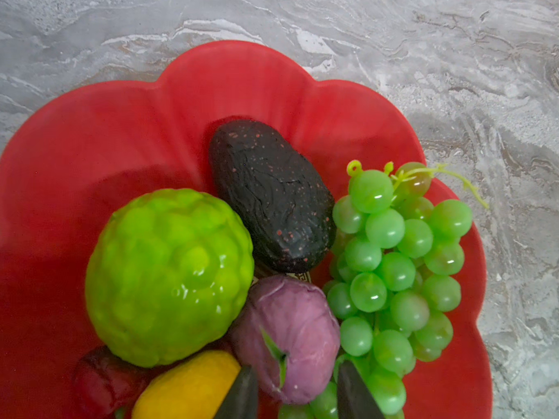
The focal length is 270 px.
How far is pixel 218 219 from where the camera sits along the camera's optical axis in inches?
4.53

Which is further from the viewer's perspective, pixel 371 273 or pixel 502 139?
pixel 502 139

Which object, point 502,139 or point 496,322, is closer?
point 496,322

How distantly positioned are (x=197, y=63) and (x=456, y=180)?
22.6cm

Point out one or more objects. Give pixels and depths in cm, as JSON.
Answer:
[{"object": "fruit bowl", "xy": [82, 117], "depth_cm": 13.2}, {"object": "smooth yellow lemon", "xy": [184, 396], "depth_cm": 11.1}, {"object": "dark red cherry", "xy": [103, 380], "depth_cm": 11.4}, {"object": "wrinkled purple round fruit", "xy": [290, 333], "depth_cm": 11.9}]

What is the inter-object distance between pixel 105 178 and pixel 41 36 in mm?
116

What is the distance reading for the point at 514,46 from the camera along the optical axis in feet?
1.03

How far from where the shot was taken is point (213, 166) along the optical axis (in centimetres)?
15.6

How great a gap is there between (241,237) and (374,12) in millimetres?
265

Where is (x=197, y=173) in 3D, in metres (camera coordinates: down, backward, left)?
(-0.020, -0.174, 0.050)

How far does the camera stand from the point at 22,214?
11.7cm

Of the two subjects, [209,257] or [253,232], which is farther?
[253,232]

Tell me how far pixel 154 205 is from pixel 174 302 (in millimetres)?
36

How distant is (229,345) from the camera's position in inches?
5.34

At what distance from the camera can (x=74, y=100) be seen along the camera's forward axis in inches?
5.08

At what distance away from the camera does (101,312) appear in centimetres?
10.3

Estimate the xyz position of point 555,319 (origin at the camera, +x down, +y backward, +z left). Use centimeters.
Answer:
(9.2, -22.7, -24.7)

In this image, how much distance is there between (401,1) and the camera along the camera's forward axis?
0.28m
